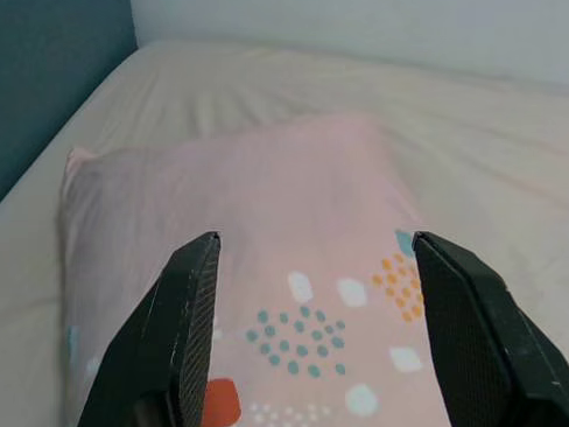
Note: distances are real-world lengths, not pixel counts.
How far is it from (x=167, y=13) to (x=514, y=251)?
73.8cm

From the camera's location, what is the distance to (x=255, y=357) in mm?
284

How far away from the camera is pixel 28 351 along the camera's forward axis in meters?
0.45

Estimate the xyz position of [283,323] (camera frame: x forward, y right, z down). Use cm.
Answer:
(30.0, -0.1, 6.8)

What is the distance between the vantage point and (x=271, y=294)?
1.037 feet

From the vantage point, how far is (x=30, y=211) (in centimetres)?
58.2

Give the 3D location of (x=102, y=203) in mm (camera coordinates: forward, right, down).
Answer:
(421, -163, -9)

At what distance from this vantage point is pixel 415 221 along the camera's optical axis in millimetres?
400

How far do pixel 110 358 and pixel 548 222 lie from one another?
25.22 inches

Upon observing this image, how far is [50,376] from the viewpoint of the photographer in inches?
17.20

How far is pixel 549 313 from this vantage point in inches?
19.92

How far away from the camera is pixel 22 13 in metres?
0.60

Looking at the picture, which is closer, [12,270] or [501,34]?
[12,270]

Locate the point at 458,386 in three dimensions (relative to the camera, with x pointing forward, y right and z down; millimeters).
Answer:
(87, 31, 31)

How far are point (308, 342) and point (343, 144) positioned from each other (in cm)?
23.5

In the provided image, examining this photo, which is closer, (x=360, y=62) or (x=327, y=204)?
(x=327, y=204)

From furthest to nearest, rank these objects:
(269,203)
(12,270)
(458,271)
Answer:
(12,270)
(269,203)
(458,271)

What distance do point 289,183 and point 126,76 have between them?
54.4cm

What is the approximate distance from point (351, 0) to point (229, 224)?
0.63m

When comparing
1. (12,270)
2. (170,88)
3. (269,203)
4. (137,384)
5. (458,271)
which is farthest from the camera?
(170,88)

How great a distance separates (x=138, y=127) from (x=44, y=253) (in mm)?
257

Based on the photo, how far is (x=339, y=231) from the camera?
0.36m

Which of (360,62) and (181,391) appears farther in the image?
(360,62)
